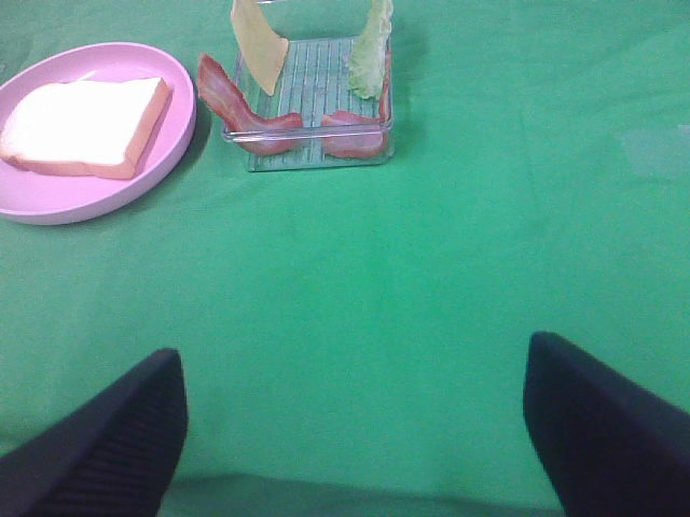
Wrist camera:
If the hand sits mid-frame, which side of it, left or right, has less room to spare because of the plate at [35, 198]? Left
If horizontal pixel positions are counted from the image's right edge, is the cheese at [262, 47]'s value smaller or larger than the gripper's? Larger
